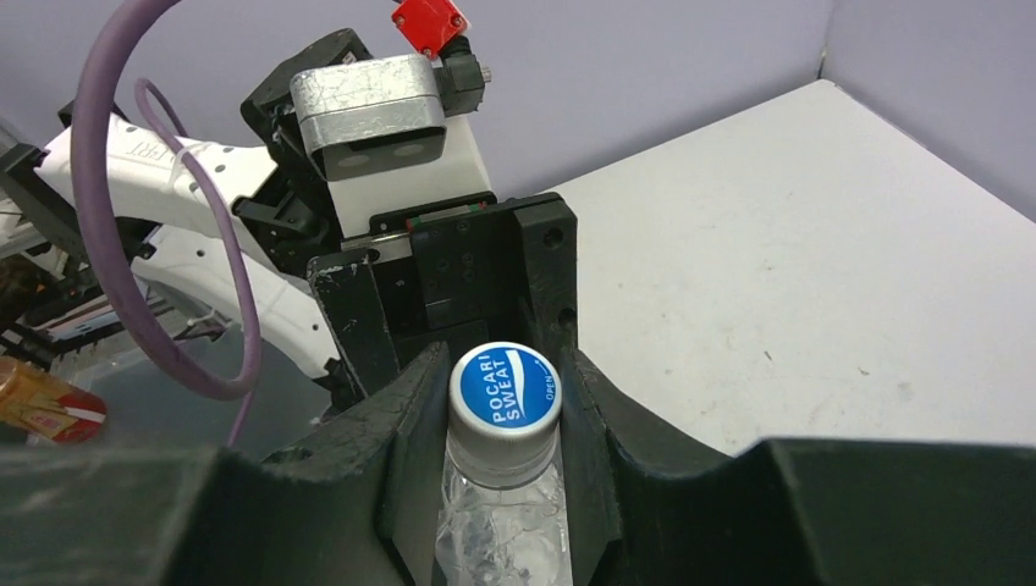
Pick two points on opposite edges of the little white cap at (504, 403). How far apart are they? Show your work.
Actual size: about 3.9 cm
Opposite edges: (501, 488), (507, 342)
Size in pixels = sqrt((507 - 501)^2 + (488 - 342)^2) = 146 px
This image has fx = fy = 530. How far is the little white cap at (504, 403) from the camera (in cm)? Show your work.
Distance = focal length * actual size / size in pixels = 530 * 3.9 / 146 = 14.2 cm
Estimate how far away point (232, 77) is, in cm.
59.6
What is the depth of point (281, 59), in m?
0.597
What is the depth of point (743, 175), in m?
0.758
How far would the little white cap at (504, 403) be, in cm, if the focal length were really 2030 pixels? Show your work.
Distance = focal length * actual size / size in pixels = 2030 * 3.9 / 146 = 54.2 cm
